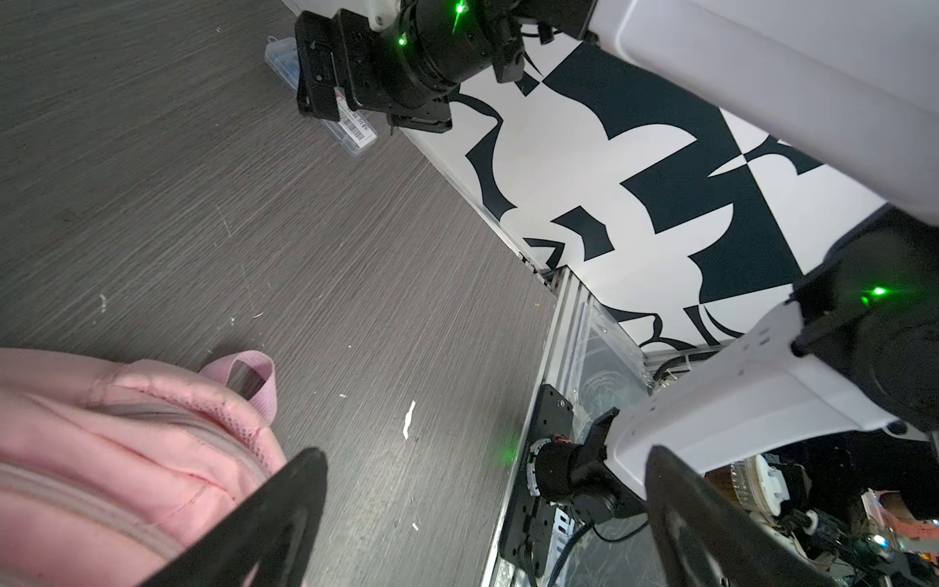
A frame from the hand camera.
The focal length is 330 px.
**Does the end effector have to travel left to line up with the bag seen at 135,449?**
Yes

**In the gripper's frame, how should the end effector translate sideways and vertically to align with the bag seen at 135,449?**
Left 0.179 m, down 0.062 m

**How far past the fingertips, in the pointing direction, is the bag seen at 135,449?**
0.057 m

